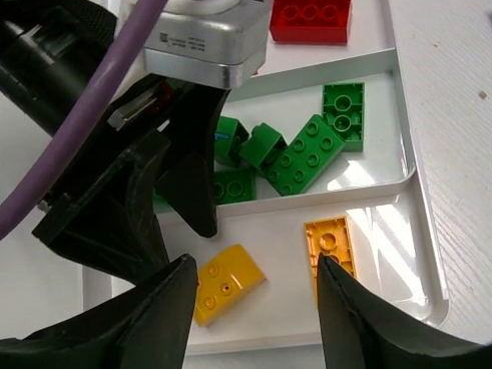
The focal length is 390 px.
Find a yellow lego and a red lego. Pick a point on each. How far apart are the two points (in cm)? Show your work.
Yellow lego: at (230, 275), depth ≈ 28.3 cm
Red lego: at (305, 18), depth ≈ 31.6 cm
Difference across the image ≈ 21.1 cm
Depth difference = 31.6 - 28.3 = 3.3 cm
Total distance = √(difference across the image² + depth difference²) = √(21.1² + 3.3²) = 21.4 cm
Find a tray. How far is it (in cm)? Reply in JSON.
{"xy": [374, 187], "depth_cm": 27.5}
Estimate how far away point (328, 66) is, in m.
0.305
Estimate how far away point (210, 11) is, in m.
0.137
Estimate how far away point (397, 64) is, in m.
0.289
